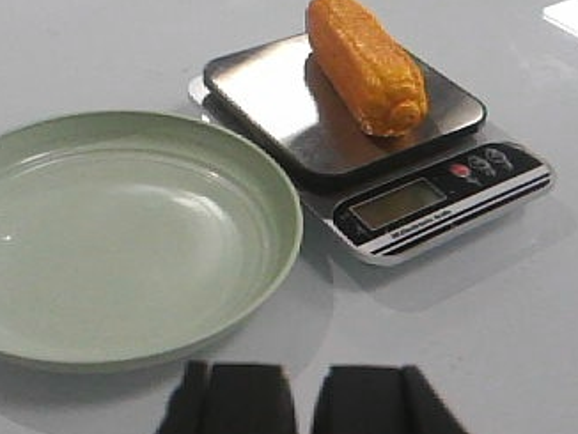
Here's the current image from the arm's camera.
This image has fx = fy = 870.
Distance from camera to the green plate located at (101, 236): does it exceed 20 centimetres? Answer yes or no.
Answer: yes
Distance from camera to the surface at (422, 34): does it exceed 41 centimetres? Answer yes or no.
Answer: yes
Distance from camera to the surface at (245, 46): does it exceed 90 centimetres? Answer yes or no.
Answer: no
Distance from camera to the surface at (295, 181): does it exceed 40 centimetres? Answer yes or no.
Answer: yes
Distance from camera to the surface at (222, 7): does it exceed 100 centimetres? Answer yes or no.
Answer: no
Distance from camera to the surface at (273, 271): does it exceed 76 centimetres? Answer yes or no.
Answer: no
